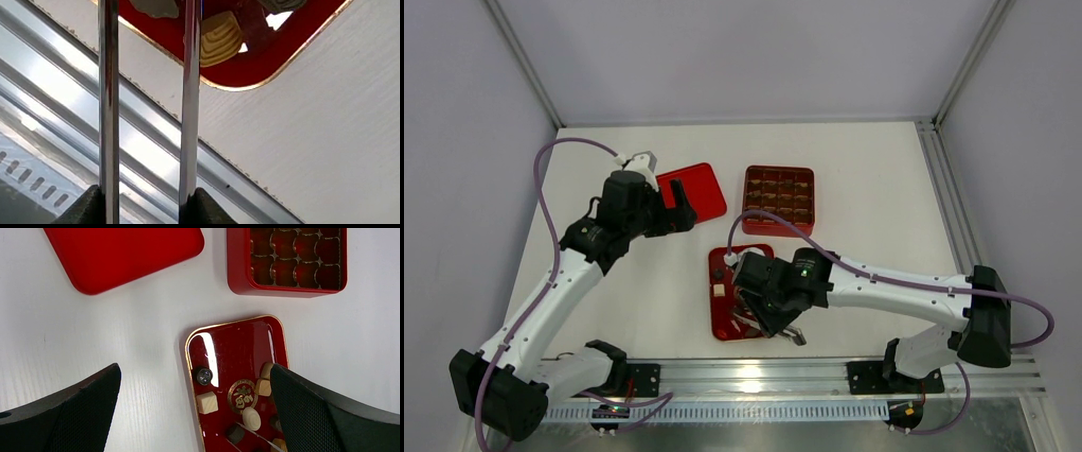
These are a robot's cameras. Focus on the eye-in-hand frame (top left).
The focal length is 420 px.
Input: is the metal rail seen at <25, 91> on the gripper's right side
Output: No.
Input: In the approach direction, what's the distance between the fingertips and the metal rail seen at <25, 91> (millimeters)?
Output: Around 117mm forward.
